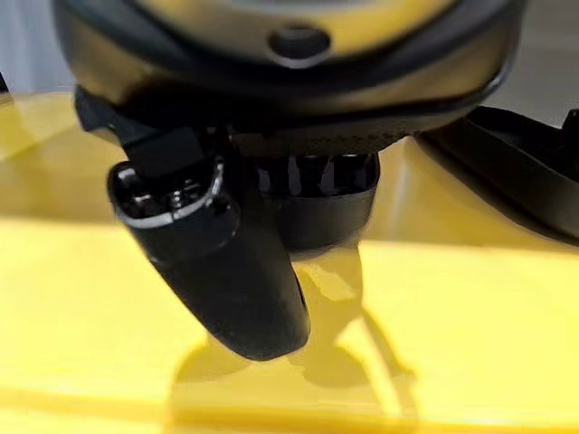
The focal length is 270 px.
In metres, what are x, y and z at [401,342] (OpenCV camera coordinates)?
(0.051, 0.052, 0.125)

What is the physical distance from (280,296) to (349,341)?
0.07 meters

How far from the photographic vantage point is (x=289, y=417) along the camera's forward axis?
0.338 feet

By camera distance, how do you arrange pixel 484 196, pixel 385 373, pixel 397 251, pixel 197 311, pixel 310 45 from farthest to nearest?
pixel 484 196 > pixel 397 251 > pixel 385 373 > pixel 197 311 > pixel 310 45

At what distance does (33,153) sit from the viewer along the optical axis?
278 millimetres

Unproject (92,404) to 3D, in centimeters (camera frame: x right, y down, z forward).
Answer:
(-7.3, 6.6, 10.1)

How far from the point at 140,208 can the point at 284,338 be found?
0.05m

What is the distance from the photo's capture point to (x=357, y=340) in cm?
12.5

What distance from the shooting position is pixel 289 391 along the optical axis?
109mm

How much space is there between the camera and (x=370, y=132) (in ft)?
0.21

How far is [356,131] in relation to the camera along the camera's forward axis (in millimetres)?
62

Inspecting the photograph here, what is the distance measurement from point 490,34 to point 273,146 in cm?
4.5

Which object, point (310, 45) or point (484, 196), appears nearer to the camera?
point (310, 45)

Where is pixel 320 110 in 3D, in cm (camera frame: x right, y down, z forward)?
(0.6, -2.2, 5.2)

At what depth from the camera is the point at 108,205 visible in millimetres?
202

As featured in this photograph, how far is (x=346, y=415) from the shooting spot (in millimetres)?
104

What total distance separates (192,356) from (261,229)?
3.30 inches

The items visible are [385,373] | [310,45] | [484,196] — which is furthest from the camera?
[484,196]

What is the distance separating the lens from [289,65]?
4.5 cm

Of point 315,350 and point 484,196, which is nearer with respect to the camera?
point 315,350

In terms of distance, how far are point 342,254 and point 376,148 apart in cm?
9.5

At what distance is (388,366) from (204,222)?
0.345 feet

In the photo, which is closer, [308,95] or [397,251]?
[308,95]
